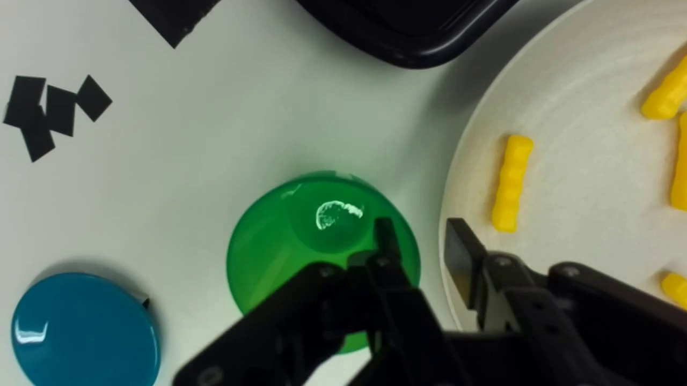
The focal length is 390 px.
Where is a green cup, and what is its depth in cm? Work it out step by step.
Pixel: (306, 225)
Edge pixels: (227, 251), (406, 222)
Size in the image = √((406 - 227)² + (251 - 222)²) = 181 px
Actual size ≈ 8.8 cm
Distance from the camera = focal length · actual size / size in the image = 390 · 8.8 / 181 = 19.0 cm
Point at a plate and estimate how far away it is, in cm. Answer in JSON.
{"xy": [599, 220], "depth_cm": 22.6}
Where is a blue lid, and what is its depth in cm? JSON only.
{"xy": [84, 338], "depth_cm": 25.3}
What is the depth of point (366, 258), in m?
0.133
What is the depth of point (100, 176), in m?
0.239
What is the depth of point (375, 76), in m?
0.220
